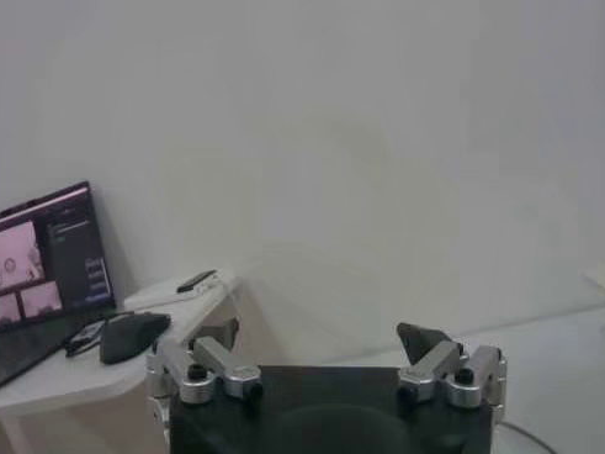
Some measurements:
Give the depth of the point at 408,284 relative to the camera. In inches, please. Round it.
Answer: 27
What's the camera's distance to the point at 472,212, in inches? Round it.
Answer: 25
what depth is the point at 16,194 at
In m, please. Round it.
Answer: 0.85
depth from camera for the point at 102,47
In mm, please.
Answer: 745
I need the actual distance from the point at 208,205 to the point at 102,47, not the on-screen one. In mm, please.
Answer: 351
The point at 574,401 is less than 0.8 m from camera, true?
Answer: yes
